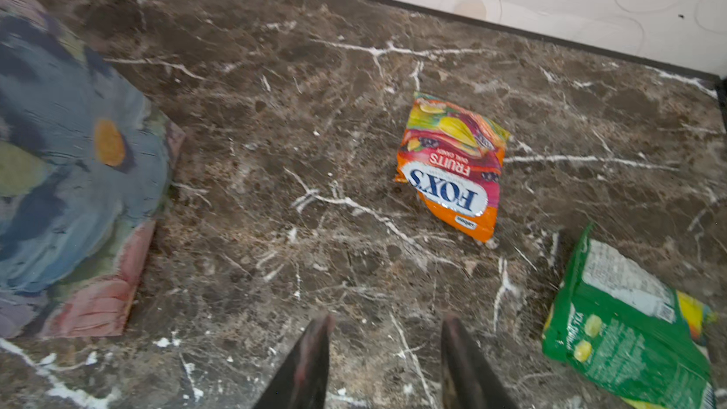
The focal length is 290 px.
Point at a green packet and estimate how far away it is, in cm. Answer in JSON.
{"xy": [621, 326], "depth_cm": 26.2}
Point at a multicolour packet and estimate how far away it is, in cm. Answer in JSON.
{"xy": [450, 157], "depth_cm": 32.1}
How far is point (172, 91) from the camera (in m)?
0.39
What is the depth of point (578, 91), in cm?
42.0
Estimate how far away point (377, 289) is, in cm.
30.7
